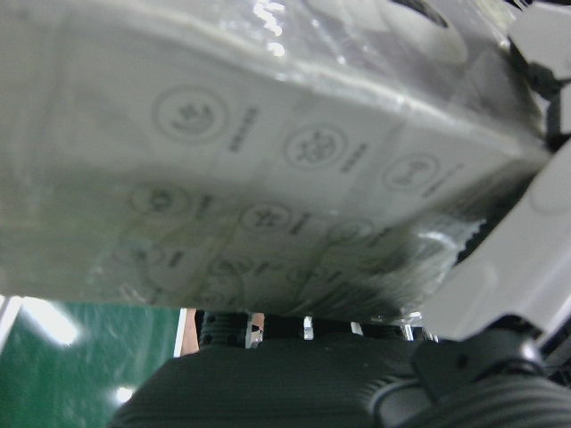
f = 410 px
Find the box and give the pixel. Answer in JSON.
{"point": [268, 160]}

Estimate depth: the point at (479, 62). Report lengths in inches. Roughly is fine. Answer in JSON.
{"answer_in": 4}

